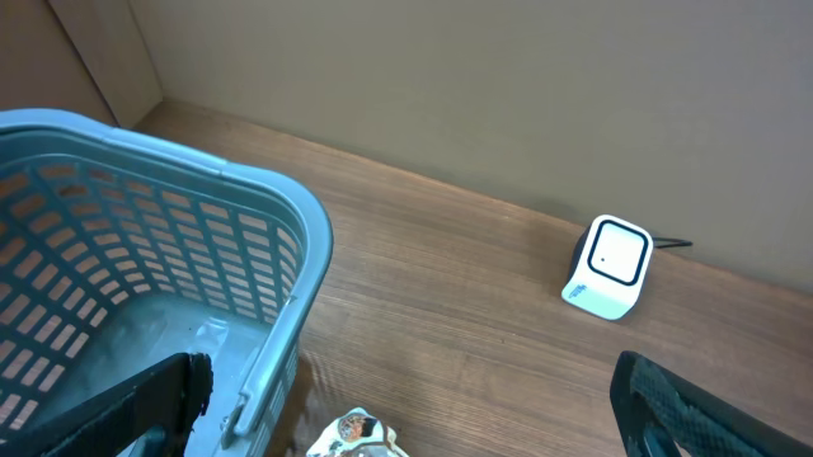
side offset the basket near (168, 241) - Left: 24.0 centimeters
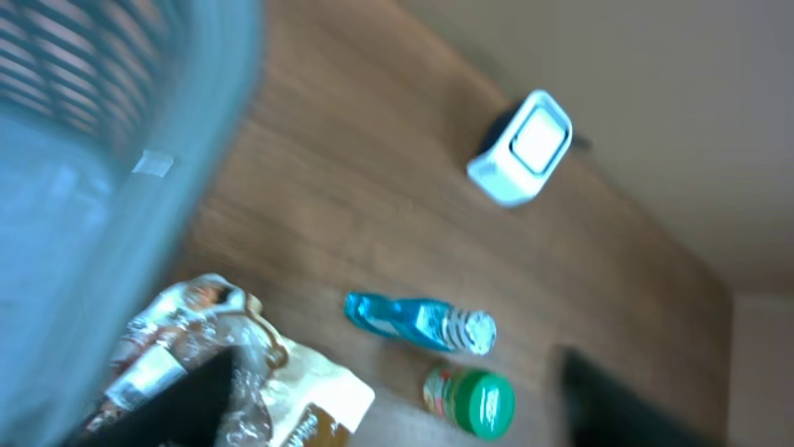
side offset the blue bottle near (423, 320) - Right: 2.1 centimeters
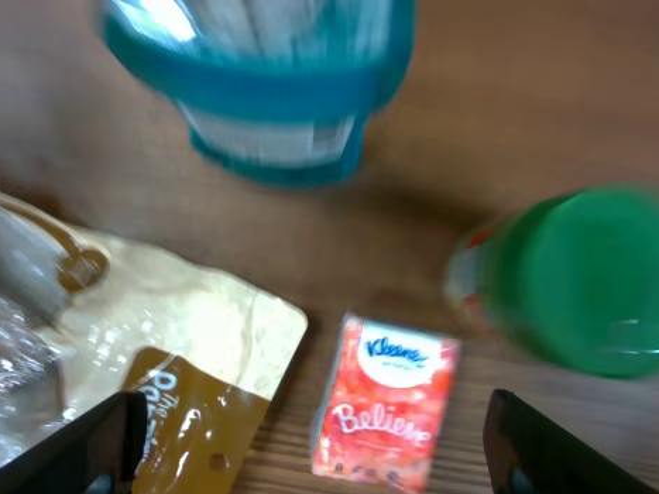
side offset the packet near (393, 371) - Right: 3.6 centimeters
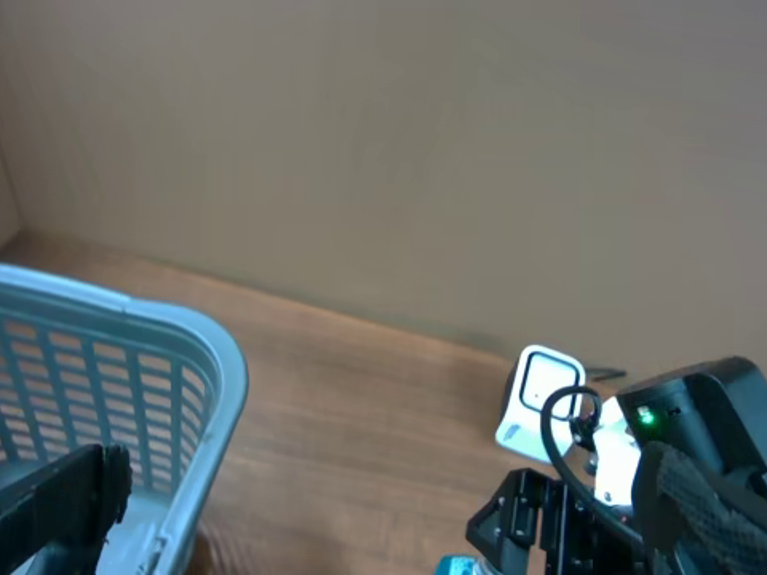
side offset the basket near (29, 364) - Left: 28.4 centimeters
